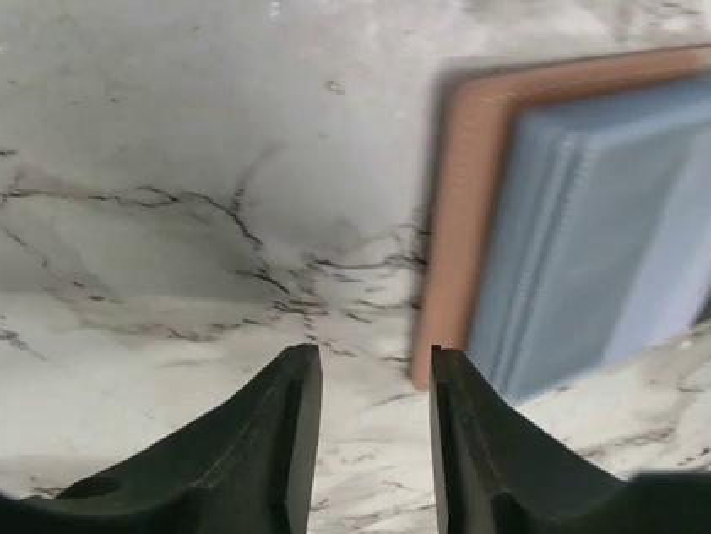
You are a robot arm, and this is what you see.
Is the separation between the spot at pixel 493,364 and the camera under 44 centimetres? Yes
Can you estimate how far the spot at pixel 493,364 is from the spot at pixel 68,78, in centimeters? 12.2 centimetres
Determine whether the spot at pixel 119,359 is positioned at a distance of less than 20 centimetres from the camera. Yes
